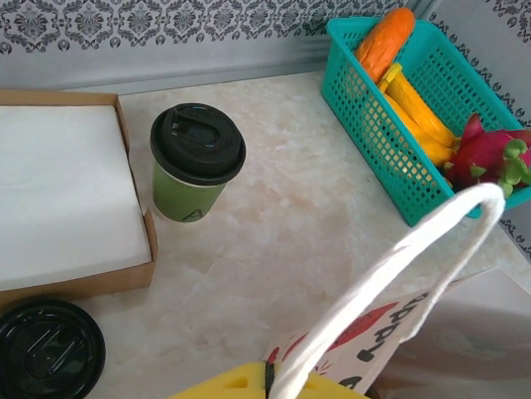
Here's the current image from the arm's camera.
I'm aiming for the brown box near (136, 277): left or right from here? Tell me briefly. Measured against the claw, the brown box lies left.
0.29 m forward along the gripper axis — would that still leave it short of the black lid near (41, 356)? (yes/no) No
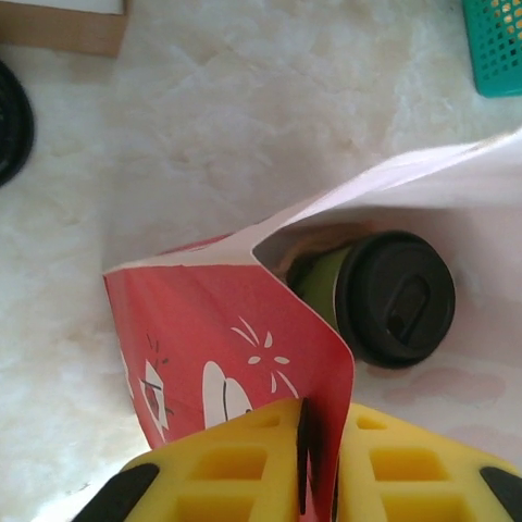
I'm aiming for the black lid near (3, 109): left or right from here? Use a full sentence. Measured against the claw, the black lid near (3, 109) lies left.
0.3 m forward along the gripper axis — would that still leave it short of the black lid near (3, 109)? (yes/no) No
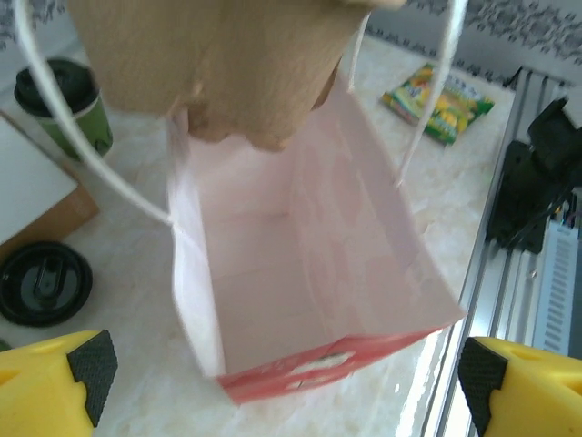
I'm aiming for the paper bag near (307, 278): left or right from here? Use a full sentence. Measured against the claw, the paper bag near (307, 278) lies right.
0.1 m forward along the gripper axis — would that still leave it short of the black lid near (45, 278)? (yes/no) Yes
